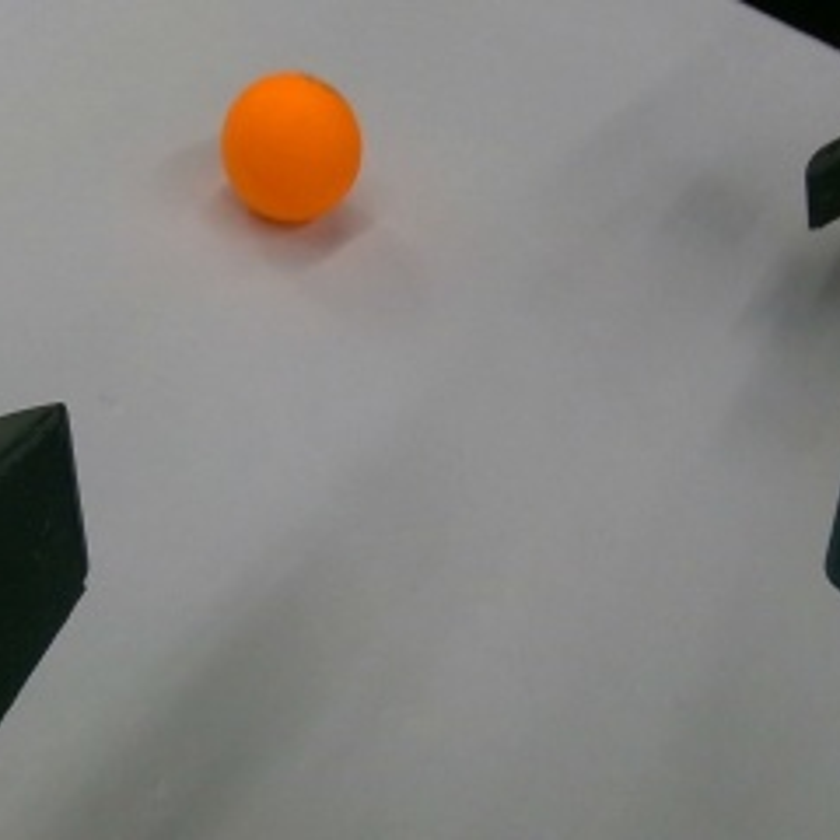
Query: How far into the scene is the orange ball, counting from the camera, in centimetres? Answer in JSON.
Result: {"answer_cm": 20.2}
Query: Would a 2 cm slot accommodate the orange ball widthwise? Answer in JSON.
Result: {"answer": false}
